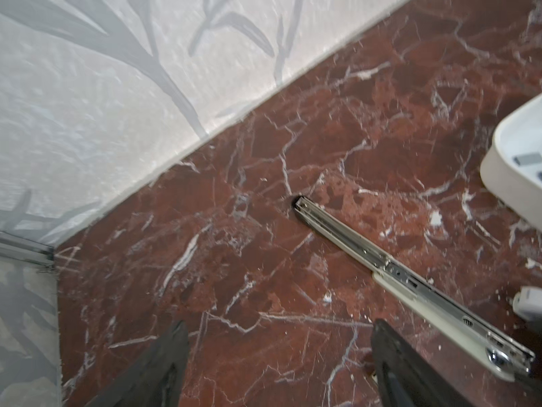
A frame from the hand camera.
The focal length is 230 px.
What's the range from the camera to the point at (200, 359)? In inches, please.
11.8 in
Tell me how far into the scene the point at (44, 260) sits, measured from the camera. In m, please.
0.466 m
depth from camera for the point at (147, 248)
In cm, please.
39.8 cm
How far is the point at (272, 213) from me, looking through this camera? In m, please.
0.363 m
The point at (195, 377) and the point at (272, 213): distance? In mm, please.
224 mm
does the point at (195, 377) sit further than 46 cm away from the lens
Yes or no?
no
